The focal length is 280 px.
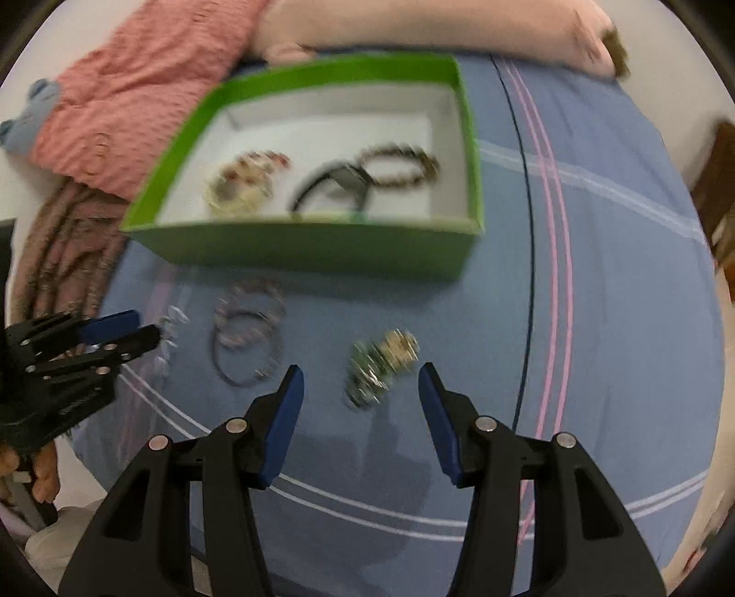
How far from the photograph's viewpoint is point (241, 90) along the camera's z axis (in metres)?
0.234

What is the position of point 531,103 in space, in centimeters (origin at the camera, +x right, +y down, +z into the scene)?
(21.5, -25.1, 24.7)

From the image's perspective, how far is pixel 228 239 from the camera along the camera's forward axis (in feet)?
0.565

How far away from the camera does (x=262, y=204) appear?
9.07 inches

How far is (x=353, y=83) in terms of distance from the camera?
0.742ft

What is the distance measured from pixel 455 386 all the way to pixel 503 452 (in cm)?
11.3

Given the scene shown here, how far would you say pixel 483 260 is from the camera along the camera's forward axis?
0.194m

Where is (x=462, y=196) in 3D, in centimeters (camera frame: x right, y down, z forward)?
(6.9, -7.1, 17.7)

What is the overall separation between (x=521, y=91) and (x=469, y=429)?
0.410 metres

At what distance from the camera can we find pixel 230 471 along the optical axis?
5.6cm

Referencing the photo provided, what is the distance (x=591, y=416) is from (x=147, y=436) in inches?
14.84

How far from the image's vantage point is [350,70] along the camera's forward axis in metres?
0.211

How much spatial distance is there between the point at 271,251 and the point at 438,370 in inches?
5.38

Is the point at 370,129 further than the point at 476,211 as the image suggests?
Yes

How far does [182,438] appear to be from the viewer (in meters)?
0.182

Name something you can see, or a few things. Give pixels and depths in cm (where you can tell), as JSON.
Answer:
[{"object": "brooch", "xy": [383, 367], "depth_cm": 17.4}, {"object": "pink pillow", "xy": [437, 32]}]

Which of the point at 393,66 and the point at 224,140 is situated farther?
the point at 224,140

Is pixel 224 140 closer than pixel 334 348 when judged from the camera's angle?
No
